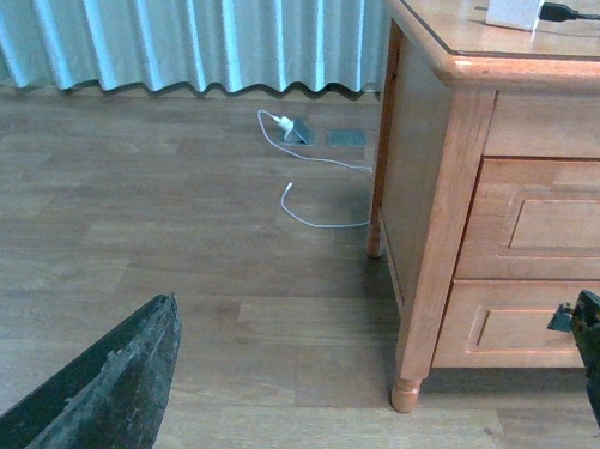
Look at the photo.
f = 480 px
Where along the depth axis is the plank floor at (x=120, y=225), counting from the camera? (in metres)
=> I'd estimate 1.057 metres.
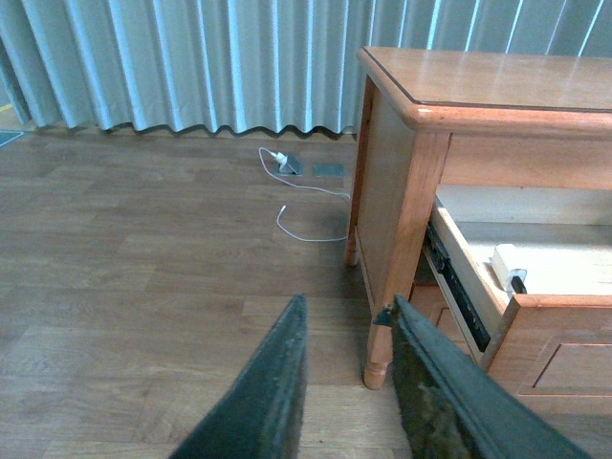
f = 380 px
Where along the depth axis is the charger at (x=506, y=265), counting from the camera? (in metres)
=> I'd estimate 0.440 metres.
